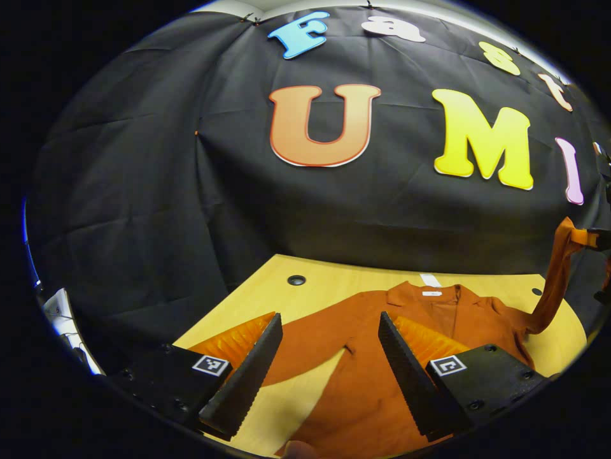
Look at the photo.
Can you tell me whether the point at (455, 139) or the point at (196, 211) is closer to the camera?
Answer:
point at (455, 139)
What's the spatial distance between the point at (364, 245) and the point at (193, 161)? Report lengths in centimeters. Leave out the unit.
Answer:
67.5
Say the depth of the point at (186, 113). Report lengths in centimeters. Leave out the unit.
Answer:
54.3
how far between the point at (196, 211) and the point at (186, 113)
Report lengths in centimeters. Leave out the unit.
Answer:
43.5
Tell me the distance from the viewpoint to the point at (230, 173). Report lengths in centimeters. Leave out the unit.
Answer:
62.6
